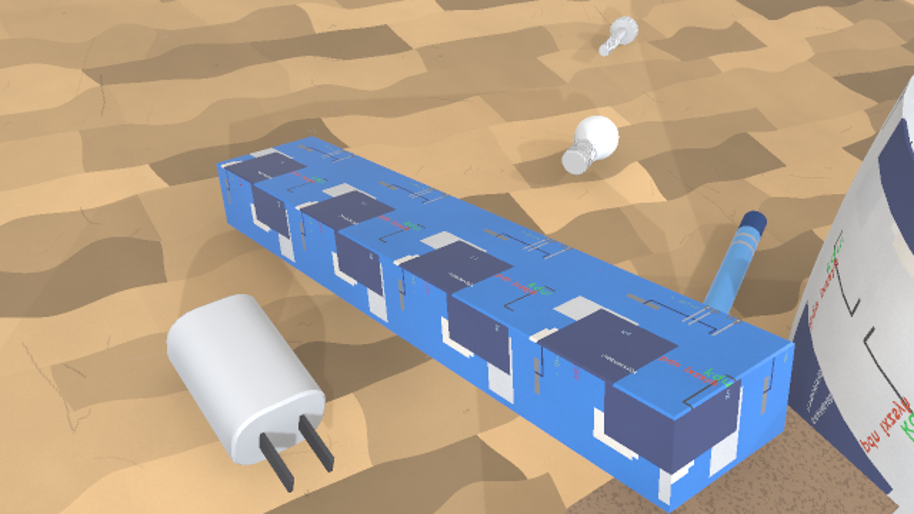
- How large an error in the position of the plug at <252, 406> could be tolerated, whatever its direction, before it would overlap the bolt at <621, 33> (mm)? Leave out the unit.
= 256
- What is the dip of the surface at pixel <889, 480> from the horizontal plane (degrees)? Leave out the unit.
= 81
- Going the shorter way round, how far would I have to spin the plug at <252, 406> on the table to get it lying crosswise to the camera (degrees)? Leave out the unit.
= 53
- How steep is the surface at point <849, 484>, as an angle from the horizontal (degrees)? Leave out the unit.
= 0
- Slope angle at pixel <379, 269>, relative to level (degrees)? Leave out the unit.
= 90
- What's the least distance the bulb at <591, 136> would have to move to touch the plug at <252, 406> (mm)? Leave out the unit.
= 158
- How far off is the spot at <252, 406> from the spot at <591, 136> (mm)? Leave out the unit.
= 204
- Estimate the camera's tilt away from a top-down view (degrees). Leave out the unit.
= 47
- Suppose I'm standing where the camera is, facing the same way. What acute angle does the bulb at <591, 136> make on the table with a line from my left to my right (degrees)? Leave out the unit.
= 60
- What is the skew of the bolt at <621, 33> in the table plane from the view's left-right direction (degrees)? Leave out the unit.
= 61
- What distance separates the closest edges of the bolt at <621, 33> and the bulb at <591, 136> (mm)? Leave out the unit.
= 73
